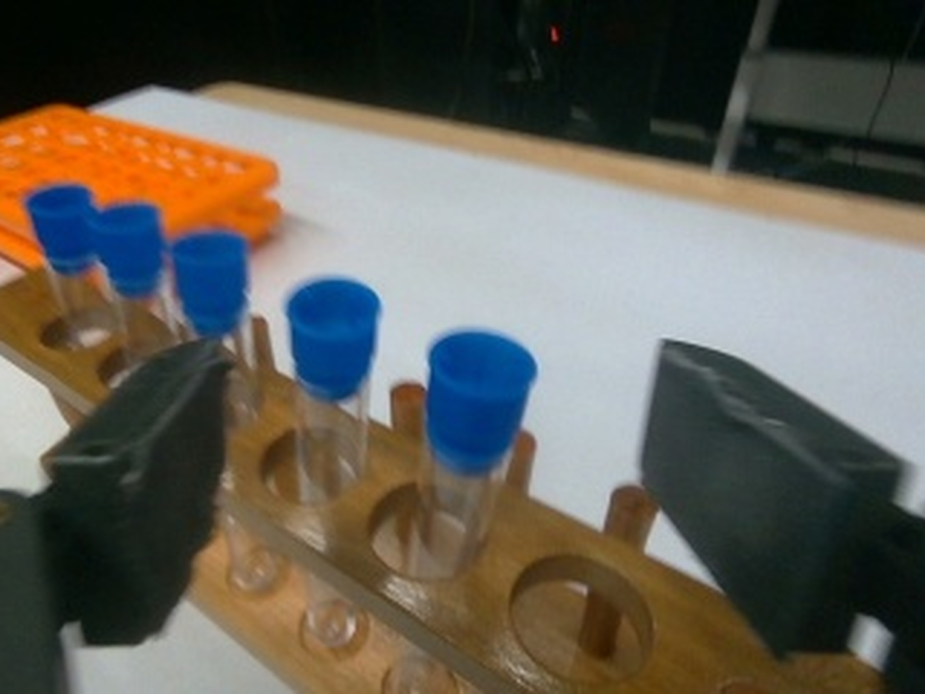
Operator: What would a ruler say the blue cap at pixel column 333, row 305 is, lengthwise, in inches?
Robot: 0.8 inches.
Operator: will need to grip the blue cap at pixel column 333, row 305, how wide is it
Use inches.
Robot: 0.6 inches.
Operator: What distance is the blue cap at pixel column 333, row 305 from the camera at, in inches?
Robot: 4.4 inches.
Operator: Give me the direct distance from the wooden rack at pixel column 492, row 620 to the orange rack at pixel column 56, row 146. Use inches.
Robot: 16.8 inches.
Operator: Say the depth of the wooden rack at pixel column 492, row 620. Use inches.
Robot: 4.1 inches.
